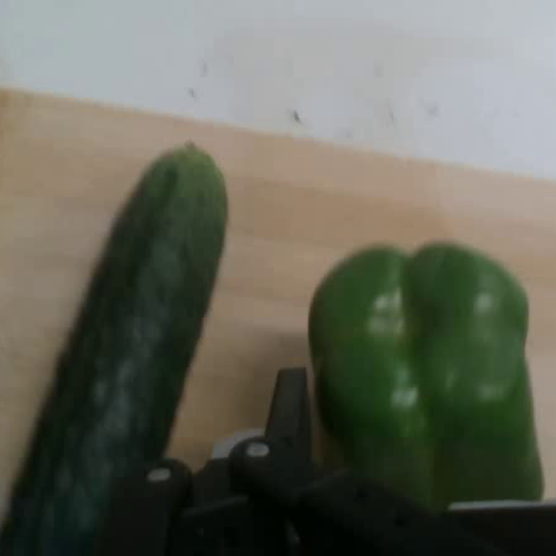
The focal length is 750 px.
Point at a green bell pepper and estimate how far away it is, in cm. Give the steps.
Pixel: (427, 357)
Endpoints: (315, 385), (526, 367)
Size in pixels = √((526 − 315)² + (385 − 367)²) = 212 px
Physical size ≈ 5.4 cm
Distance = focal length × physical size / size in pixels = 750 × 5.4 / 212 = 19.1 cm
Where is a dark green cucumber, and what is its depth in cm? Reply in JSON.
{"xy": [128, 357], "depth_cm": 18.5}
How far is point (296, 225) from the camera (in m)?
0.28
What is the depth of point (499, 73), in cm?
32.6
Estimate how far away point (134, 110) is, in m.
0.30
